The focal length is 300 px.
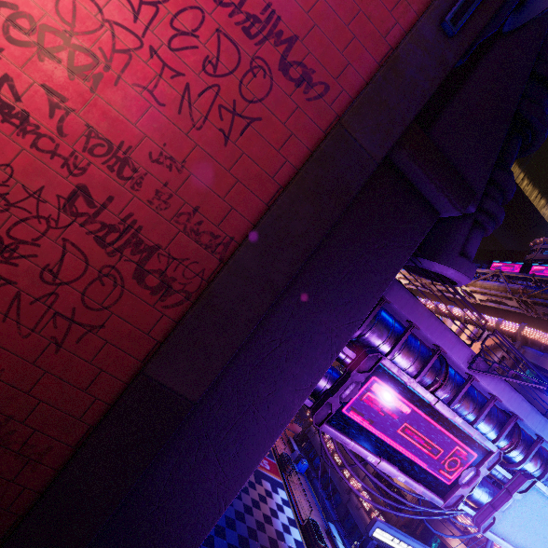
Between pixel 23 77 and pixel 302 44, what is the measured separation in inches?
198

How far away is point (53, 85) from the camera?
5118 mm

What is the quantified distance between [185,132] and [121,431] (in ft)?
18.8

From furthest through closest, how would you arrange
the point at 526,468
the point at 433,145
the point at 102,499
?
1. the point at 526,468
2. the point at 433,145
3. the point at 102,499

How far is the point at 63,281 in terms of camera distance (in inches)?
216

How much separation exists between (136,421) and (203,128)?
5.73 m

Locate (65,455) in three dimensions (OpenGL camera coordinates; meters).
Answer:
(-3.94, -3.44, -5.82)

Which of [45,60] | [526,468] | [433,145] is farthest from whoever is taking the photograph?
[526,468]

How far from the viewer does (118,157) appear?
5.46 meters

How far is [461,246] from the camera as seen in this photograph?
934cm

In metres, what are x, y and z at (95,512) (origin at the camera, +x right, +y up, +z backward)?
(-3.34, -4.47, -5.75)

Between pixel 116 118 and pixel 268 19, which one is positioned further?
pixel 268 19

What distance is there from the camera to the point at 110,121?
5372mm

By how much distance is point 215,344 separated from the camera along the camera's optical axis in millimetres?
5941

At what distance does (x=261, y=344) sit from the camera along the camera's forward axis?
24.3ft

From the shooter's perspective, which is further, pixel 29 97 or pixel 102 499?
pixel 102 499

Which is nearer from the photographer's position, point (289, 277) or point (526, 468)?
point (289, 277)

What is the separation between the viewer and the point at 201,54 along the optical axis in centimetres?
559

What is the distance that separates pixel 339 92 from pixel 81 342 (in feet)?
23.6

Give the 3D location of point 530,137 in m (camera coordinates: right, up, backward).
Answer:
(8.66, 4.60, -9.75)

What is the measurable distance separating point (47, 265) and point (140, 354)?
7.48 ft

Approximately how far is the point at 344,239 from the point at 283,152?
8.93ft

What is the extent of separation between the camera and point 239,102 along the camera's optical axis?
5.85m
